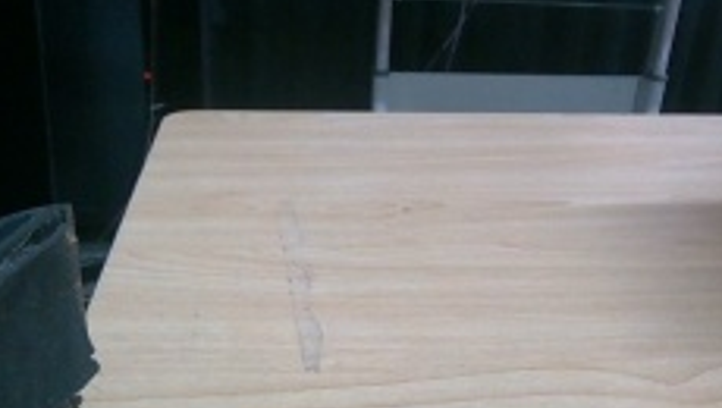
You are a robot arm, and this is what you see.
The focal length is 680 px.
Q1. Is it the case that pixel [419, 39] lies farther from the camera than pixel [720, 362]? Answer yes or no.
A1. Yes

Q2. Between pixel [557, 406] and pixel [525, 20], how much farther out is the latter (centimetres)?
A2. 104.1 cm

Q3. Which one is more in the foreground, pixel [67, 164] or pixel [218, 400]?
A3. Pixel [218, 400]

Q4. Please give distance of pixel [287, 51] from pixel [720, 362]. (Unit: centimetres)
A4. 104.7 cm

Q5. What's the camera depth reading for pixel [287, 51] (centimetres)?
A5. 119.5 cm

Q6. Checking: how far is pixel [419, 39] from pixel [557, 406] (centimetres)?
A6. 107.9 cm

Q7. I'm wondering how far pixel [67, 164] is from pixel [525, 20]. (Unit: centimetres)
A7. 82.8 cm

